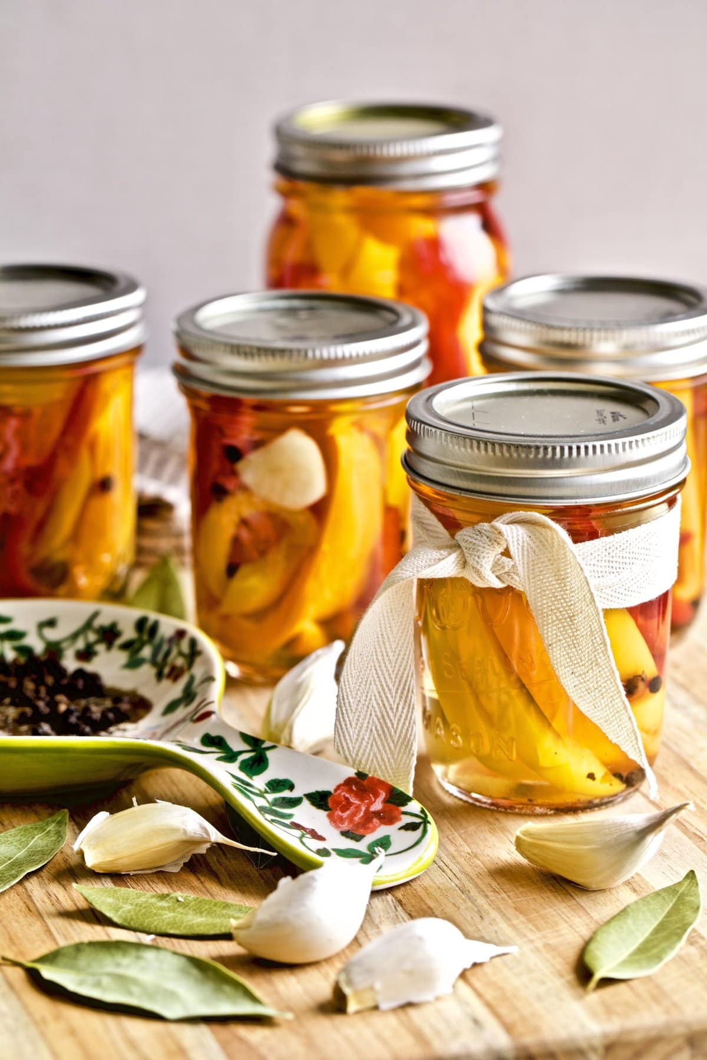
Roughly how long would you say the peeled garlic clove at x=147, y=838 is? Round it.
0.05 meters
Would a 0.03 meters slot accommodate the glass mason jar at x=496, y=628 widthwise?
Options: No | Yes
No
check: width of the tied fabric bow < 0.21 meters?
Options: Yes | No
Yes
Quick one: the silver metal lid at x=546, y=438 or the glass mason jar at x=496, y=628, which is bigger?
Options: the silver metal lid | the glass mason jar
the glass mason jar
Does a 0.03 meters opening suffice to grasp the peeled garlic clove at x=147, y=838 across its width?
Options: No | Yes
Yes
